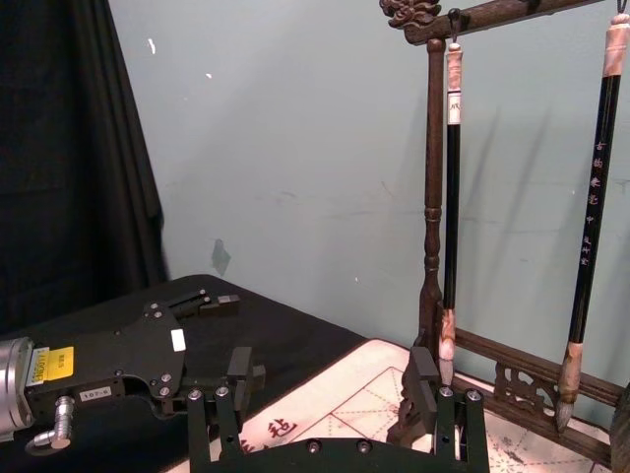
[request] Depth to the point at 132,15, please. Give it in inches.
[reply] 29.0in.
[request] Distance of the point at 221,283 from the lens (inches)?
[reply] 28.7in.
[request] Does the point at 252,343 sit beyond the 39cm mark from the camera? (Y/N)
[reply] Y.
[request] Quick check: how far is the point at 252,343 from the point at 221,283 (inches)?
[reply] 9.3in.
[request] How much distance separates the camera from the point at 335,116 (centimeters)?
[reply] 47.7cm.
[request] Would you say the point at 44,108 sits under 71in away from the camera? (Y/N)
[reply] Y.
